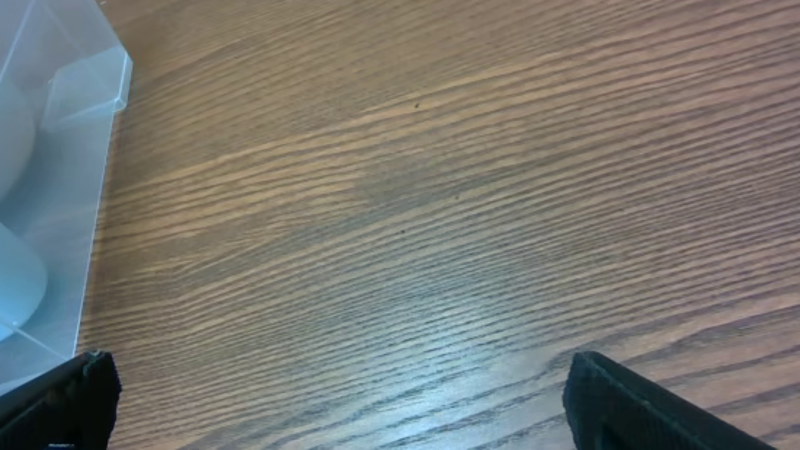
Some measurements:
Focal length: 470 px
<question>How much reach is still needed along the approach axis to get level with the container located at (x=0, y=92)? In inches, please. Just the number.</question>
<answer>6.4</answer>
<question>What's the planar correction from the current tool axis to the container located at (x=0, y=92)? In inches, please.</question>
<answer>left 6.6, then up 1.0</answer>
